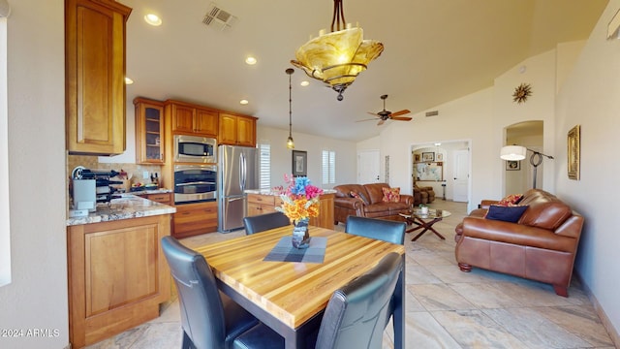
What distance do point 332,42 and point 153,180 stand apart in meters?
4.05

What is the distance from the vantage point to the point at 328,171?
7805mm

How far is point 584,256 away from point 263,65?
14.0 ft

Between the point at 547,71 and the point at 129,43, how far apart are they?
659 centimetres

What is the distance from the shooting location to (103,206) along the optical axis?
1.99 m

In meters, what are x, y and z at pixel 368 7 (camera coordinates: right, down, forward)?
(0.65, -1.86, 2.60)

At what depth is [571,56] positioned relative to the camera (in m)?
3.88

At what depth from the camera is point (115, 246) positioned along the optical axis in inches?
65.6

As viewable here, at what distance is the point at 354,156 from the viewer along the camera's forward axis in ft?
28.6

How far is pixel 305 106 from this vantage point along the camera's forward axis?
5.01 metres

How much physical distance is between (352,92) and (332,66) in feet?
11.0

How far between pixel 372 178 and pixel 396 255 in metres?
7.60

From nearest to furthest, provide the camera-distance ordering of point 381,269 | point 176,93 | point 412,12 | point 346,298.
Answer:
1. point 346,298
2. point 381,269
3. point 412,12
4. point 176,93

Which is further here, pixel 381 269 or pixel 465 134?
pixel 465 134

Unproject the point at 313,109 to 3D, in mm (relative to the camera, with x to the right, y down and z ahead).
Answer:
(76, -1472, 5246)

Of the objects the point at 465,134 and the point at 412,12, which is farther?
the point at 465,134

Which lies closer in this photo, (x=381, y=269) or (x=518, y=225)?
(x=381, y=269)

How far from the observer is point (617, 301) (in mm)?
1607

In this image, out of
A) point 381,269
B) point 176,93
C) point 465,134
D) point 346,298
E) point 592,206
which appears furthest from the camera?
point 465,134

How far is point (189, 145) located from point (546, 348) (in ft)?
15.4

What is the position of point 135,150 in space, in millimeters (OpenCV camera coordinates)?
(-2961, -402, 3945)

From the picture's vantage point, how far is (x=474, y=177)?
5566 millimetres

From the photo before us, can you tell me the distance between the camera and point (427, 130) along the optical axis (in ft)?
20.7
